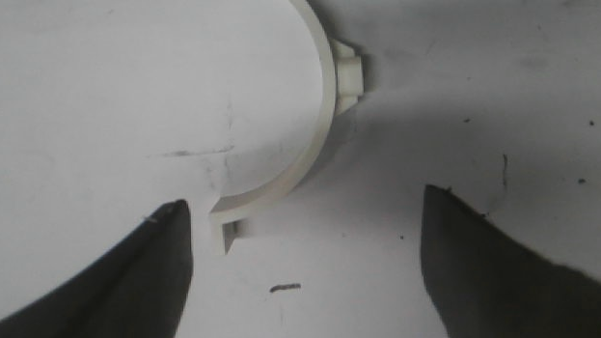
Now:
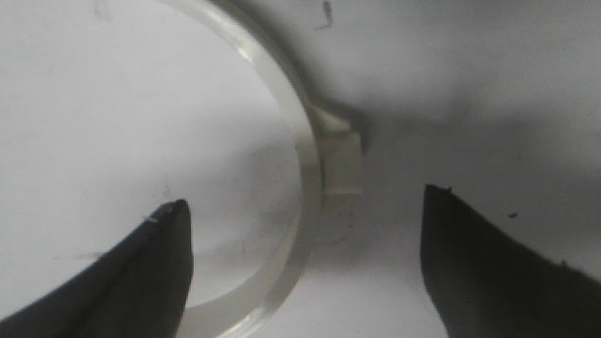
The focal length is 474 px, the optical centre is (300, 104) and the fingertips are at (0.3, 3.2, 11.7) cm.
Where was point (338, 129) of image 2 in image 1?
[347, 53]
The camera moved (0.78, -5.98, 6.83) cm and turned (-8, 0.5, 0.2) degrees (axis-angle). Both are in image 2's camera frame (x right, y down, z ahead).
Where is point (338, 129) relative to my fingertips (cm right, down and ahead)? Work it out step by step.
Match in image 1: (347, 53)
Lens distortion: small
Without the rotation = (347, 53) rotated by (8, -0.5, -0.2) degrees = (344, -16)
Disparity in y = -16 - 129 = -145 px
Pixels from centre = -16 - 104 = -120 px
Depth = (focal length · move down - pixels from centre · move ahead) / disparity = (474 · (-5.98) - (-120) · 6.83) / (-145) = (-2834.52 - (-819.6)) / (-145) = -2014.92 / (-145) = 13.9 cm
Right of the camera = (x - centre x) · depth / focal length = (338 - 300) · 13.9 / 474 = 1.1 cm
Down from the camera = (y - centre y) · depth / focal length = (129 - 104) · 13.9 / 474 = 0.7 cm
From the fingertips = (right, down, depth) - fingertips = (1.1, 0.7, 13.9) - (0.3, 3.2, 11.7) = (0.8, -2.5, 2.2) cm
If I closed now, would that point be between the fingertips? no
